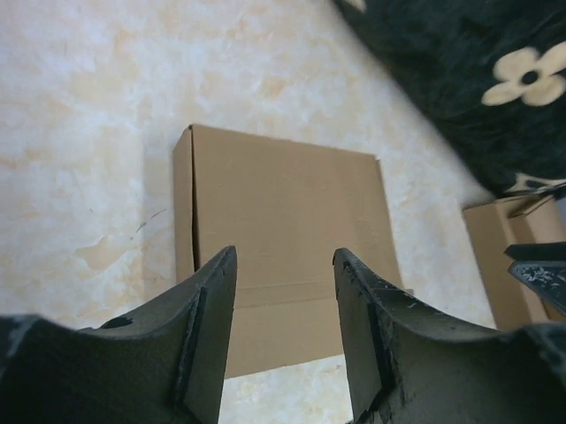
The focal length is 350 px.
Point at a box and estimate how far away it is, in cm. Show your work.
Location: (289, 202)
Edges: (262, 137), (304, 361)
Apparent size = √((304 - 262)² + (361 - 137)²) = 228 px
True size ≈ 23.5 cm
Distance = focal length · true size / apparent size = 350 · 23.5 / 228 = 36.1 cm
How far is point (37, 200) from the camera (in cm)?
31.0
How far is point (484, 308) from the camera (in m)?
0.618
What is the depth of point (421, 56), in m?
0.534
